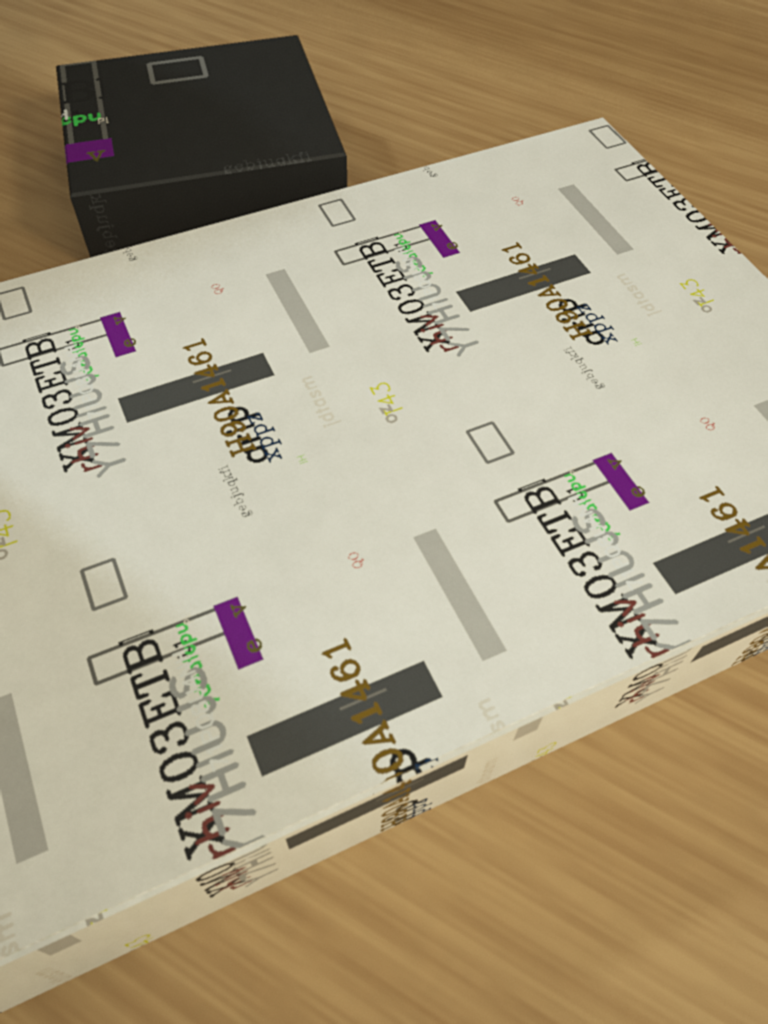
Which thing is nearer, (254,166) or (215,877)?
(215,877)

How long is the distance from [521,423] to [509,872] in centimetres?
9.9

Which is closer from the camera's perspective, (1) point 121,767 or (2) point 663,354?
(1) point 121,767

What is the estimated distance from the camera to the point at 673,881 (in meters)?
0.178

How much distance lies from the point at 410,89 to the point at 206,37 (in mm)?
91

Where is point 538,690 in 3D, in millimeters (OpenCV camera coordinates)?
(30, 34, 167)

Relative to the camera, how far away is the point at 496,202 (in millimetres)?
249

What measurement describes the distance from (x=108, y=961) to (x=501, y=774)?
0.286 ft

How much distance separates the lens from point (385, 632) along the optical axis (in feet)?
0.569

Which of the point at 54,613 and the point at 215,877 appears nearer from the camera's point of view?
the point at 215,877

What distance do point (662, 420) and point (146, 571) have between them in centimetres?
12.3

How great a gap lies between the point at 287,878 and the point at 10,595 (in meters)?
0.081

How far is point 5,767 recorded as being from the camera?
0.157 meters

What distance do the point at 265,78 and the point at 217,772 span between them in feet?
0.769

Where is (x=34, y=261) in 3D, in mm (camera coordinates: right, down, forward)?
(-113, -81, 280)

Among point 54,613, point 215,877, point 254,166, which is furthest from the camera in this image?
point 254,166

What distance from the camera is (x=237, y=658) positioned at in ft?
0.557

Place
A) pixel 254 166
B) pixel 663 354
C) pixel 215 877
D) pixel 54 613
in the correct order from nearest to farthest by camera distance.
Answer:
pixel 215 877, pixel 54 613, pixel 663 354, pixel 254 166

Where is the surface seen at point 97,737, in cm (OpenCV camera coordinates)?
(-5.3, 4.2, 16.1)

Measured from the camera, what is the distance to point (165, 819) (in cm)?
15.3

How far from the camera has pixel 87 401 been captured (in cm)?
20.6

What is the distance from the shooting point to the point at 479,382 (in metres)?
0.211

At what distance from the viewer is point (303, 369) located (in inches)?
8.36
